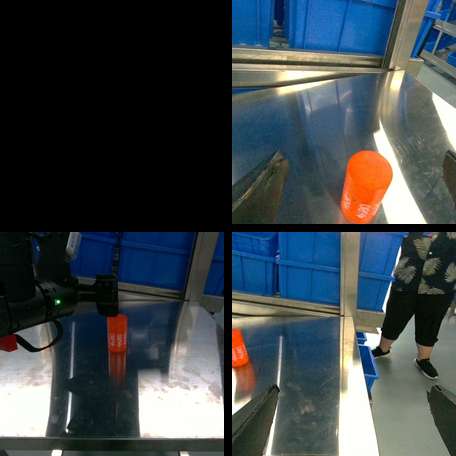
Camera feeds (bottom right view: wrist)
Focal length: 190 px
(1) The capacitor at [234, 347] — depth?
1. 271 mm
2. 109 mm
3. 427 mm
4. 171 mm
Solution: 3
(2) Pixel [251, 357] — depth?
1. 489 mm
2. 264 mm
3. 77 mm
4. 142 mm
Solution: 1
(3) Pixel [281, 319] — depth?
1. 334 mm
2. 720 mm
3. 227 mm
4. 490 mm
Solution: 2
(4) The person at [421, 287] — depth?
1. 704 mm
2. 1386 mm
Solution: 2
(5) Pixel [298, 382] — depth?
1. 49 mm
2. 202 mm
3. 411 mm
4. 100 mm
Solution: 3
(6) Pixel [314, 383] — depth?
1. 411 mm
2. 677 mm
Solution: 1
